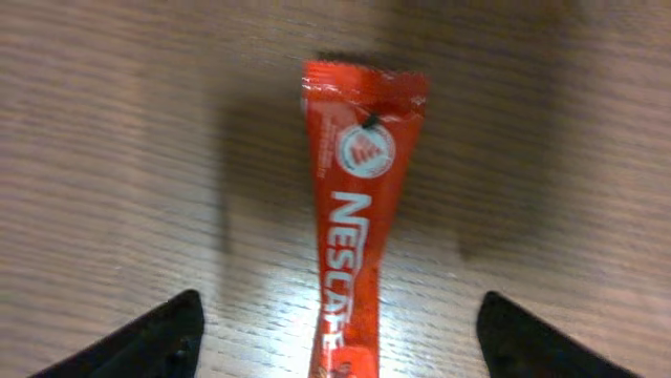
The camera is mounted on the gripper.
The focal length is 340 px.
[request] How far in front of the tool tip does the red Nescafe sachet seen at (x=356, y=210) sit along the approach axis, ignoring sideways offset, in cm?
[reply] 1.3
[request] Lateral offset, tool tip to the red Nescafe sachet seen at (x=356, y=210), in cm? Positive means left.
[reply] -0.6
